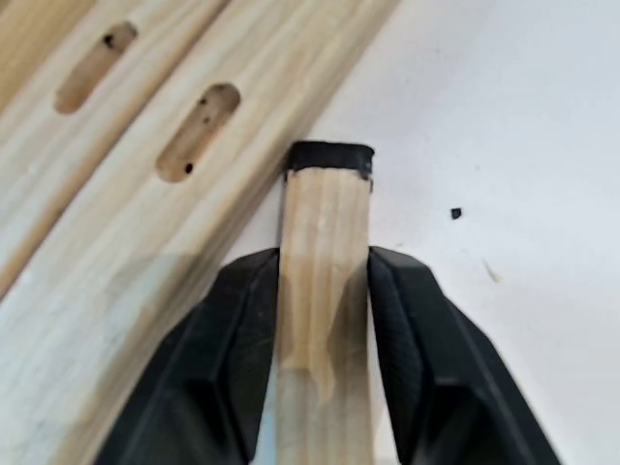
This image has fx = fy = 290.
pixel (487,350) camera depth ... 0.058 m
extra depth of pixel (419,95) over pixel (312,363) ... 0.024 m
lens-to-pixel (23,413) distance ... 0.080 m
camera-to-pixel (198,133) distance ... 0.101 m
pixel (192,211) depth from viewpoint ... 0.092 m
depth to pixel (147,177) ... 0.094 m
